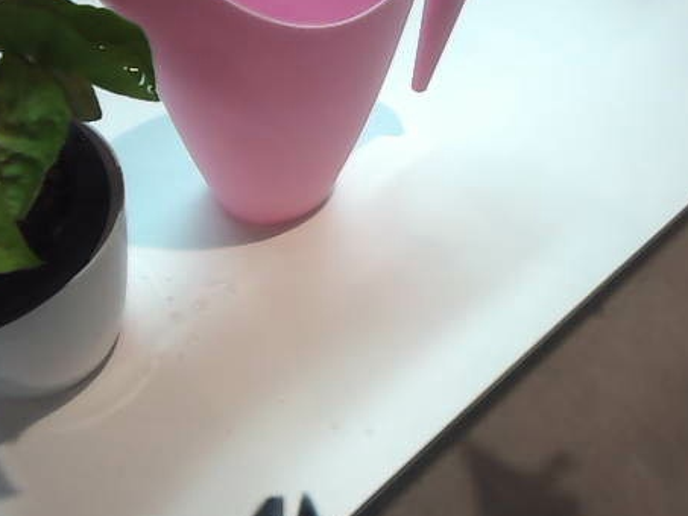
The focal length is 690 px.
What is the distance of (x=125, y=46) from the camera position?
262 millimetres

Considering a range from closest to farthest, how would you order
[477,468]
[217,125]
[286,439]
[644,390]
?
[217,125], [286,439], [477,468], [644,390]

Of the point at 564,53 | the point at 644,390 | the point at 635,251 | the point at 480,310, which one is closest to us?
the point at 480,310

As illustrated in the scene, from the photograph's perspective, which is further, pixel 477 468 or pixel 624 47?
pixel 477 468

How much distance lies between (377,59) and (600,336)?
938mm

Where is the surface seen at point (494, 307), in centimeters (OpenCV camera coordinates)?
(10.2, 3.4, 46.7)

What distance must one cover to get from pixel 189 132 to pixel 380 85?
112 mm

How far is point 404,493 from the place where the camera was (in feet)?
3.21

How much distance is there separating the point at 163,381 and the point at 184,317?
0.143 feet

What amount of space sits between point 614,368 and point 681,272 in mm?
262

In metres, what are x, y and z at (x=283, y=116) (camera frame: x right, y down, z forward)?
(-0.031, -0.073, 0.351)

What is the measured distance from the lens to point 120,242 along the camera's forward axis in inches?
13.37

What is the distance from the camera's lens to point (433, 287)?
1.541ft

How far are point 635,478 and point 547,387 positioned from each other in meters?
0.18

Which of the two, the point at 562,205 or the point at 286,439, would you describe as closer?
the point at 286,439

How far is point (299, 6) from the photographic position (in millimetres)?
423

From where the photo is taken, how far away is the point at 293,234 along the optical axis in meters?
0.48

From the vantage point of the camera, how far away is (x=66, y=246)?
1.002 ft

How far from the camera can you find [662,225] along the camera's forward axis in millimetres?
528

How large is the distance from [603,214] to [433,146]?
141 mm

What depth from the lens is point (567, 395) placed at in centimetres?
109.4

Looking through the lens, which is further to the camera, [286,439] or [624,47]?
[624,47]

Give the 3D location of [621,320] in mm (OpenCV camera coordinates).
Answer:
(479, 109, 1185)
